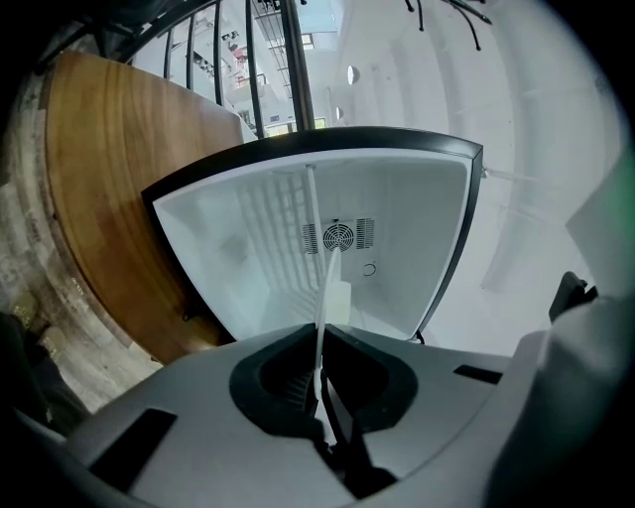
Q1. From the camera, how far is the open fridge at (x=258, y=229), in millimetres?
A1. Approx. 363 millimetres.

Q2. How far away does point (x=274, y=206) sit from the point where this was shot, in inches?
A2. Approx. 13.2 inches.

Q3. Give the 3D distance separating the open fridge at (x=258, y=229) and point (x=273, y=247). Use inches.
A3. Approx. 2.4 inches.

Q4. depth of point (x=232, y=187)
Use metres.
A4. Approx. 0.296 metres.

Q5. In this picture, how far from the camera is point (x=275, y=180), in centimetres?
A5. Approx. 30.1 centimetres.

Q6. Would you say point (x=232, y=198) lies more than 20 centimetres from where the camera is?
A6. Yep.

